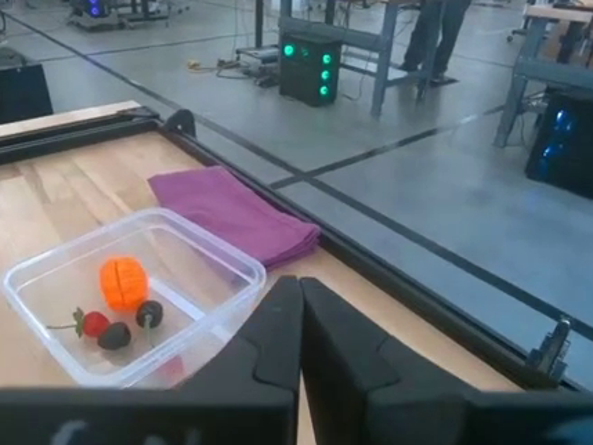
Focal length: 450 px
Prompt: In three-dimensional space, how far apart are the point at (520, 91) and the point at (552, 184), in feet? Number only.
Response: 2.2

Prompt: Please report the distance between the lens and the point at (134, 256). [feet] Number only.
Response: 1.5

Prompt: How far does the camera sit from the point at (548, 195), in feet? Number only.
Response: 8.4

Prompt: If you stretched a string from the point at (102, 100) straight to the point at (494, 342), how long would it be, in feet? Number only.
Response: 12.1

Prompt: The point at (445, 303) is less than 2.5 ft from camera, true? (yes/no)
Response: yes

